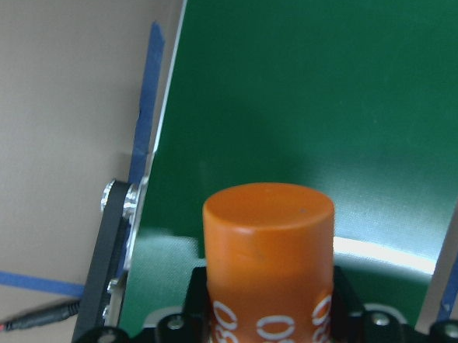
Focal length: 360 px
[request] Based on the hand-eye camera, up or down to aim at the plain orange cylinder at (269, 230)? Answer in JSON.
[reply] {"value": "up"}
[request] Along the viewing direction, how far away is the plain orange cylinder in meters? Answer in JSON.
[reply] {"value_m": 0.113}
